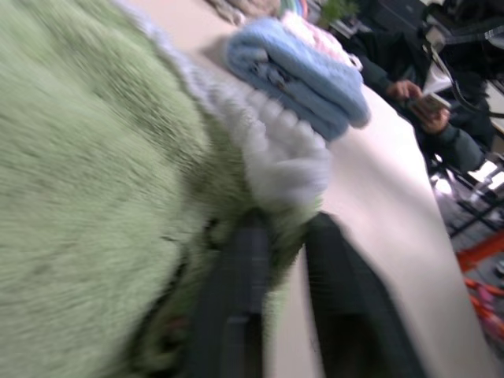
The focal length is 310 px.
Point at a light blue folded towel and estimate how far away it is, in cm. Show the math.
Position in the image: (299, 64)
Edges: (237, 31), (367, 122)
Span in the image = sqrt((367 - 237)^2 + (122 - 31)^2) = 159 px
True span: about 14.8 cm
Depth = focal length * true span / span in the image = 310 * 14.8 / 159 = 28.9 cm
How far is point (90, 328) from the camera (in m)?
0.065
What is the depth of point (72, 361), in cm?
6.3
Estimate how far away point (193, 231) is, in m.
0.093
